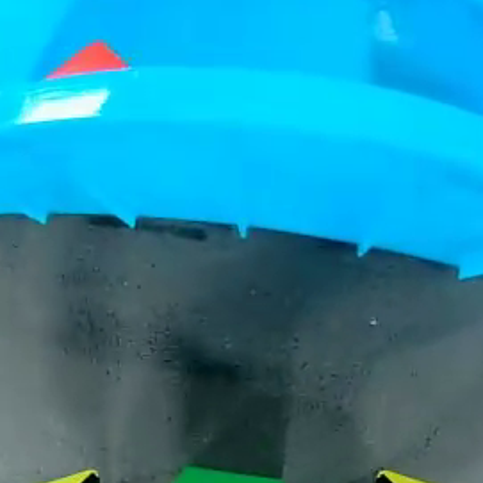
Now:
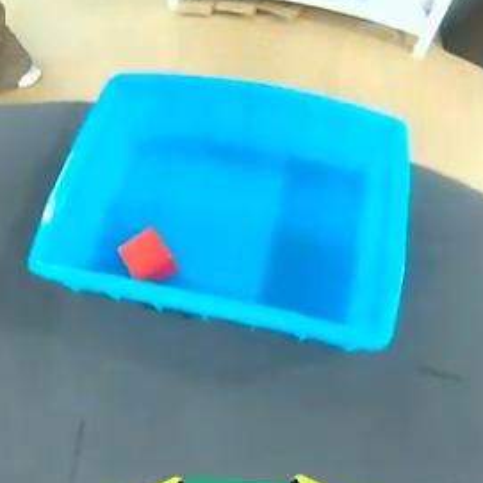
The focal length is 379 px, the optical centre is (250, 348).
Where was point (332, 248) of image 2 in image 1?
[481, 97]
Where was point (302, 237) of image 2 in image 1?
[423, 71]
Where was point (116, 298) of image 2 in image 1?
[32, 213]
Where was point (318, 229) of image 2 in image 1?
[447, 62]
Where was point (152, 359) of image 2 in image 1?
[114, 341]
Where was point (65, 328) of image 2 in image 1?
out of view
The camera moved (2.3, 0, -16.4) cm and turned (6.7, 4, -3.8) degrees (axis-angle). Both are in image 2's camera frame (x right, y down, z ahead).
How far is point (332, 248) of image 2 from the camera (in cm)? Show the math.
In image 1: (481, 97)
Lens distortion: too large to triangulate
Depth by eye ≈ 28.0 cm
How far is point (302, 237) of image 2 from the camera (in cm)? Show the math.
In image 1: (423, 71)
Lens distortion: too large to triangulate
Depth by eye ≈ 28.0 cm
